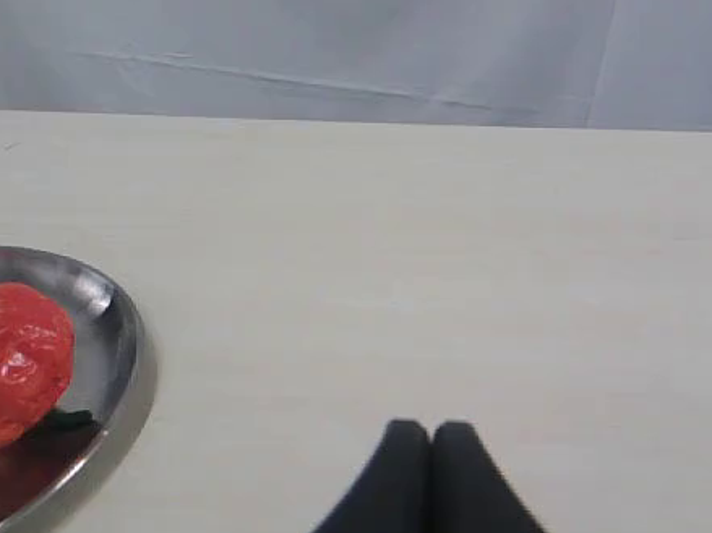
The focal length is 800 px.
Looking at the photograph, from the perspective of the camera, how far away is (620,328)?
0.432 metres

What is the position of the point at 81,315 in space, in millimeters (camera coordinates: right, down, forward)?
(-148, 27, 448)

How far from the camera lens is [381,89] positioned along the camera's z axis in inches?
42.47

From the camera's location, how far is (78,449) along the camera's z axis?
0.367 metres

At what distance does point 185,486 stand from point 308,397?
0.241 feet

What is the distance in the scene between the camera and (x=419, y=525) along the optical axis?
0.088 metres

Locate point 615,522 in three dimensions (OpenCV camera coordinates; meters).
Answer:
(0.107, 0.106, 0.324)

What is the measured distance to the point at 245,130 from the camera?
67.9cm

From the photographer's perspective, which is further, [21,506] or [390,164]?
[390,164]

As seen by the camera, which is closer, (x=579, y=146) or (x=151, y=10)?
(x=579, y=146)

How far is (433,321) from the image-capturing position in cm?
44.4

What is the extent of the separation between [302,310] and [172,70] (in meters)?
0.730

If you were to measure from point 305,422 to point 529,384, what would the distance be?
11.3cm

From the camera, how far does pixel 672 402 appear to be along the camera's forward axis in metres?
0.381

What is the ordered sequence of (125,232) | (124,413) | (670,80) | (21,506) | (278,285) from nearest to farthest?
(21,506) → (124,413) → (278,285) → (125,232) → (670,80)

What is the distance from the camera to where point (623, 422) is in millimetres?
371

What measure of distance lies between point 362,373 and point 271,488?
84 mm

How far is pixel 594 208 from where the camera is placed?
1.790 feet

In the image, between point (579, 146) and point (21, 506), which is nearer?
point (21, 506)

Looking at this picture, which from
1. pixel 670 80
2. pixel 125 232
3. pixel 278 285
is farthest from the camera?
pixel 670 80

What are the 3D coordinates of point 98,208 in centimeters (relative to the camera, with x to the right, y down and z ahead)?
(-17.9, -4.0, 57.4)

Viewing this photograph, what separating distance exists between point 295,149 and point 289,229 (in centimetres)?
12.6

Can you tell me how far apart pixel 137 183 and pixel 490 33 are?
568 mm
